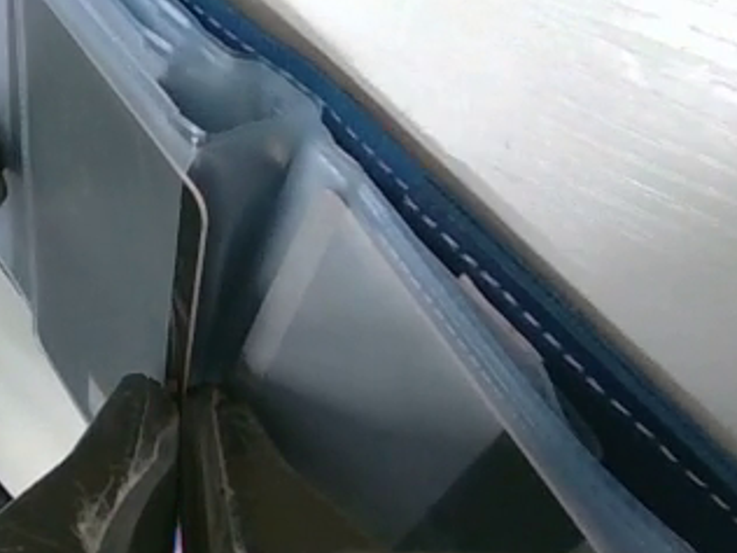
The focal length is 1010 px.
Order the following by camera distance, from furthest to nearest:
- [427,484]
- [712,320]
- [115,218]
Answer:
[115,218] > [427,484] > [712,320]

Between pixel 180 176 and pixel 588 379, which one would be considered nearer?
pixel 588 379

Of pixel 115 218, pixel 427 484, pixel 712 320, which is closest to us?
pixel 712 320

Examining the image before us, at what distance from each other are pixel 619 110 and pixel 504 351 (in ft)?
0.091

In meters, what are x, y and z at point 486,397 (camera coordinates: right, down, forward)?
(0.012, 0.013, 0.111)

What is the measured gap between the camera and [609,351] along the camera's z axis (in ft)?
0.351

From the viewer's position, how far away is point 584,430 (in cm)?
10.7

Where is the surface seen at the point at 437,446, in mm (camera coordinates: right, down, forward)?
(7, 20, 118)

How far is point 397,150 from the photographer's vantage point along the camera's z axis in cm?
11.7

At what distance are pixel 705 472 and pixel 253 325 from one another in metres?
0.061

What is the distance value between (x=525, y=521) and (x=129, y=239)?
0.236 feet

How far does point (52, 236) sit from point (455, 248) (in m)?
0.090

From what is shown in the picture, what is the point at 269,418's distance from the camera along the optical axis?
0.140 meters

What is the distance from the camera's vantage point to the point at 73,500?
90 mm

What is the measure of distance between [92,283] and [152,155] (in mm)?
40

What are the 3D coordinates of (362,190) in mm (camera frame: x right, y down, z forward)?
(-1, -10, 117)

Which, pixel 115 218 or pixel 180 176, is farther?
pixel 115 218

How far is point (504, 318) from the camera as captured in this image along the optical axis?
11.2 cm

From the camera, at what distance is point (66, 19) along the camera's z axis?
0.146 m

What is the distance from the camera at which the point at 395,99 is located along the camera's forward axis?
118 millimetres

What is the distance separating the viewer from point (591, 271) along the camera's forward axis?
108 millimetres
